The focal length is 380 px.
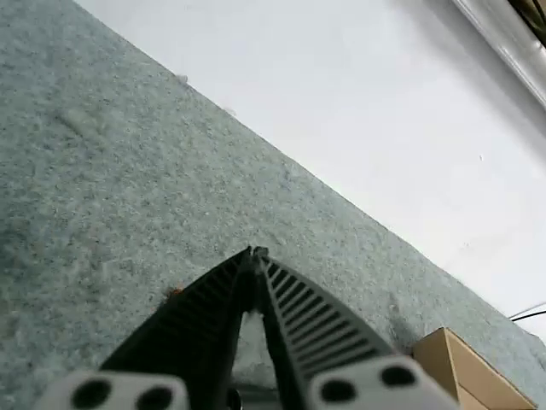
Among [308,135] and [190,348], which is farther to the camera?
[308,135]

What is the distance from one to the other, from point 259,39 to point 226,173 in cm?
14.7

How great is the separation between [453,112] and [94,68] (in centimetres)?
37.4

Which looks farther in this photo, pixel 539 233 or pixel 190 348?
pixel 539 233

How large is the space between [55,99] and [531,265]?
643 millimetres

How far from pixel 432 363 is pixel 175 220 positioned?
262mm

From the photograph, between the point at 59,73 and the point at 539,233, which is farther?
the point at 539,233

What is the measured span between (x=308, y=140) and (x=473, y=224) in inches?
10.56

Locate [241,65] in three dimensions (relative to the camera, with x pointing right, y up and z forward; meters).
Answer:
(-0.032, 0.150, 0.412)

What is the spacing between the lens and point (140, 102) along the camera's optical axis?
34.2 cm

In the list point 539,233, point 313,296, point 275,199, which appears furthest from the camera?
point 539,233

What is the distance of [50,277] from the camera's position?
19.7 centimetres

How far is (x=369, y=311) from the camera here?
0.376 metres

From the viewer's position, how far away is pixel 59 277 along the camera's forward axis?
0.200 m

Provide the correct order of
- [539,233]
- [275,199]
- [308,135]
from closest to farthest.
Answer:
[275,199] → [308,135] → [539,233]

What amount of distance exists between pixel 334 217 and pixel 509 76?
0.240 meters

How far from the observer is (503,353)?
53.5 cm

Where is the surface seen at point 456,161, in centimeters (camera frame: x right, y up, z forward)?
(22.8, 5.6, 47.7)

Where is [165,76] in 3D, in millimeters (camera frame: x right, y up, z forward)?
(-111, 134, 399)

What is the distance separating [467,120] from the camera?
44.5 centimetres

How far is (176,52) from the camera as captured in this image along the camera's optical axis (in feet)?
1.326

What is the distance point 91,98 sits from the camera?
30.3 centimetres

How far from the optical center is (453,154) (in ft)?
1.548
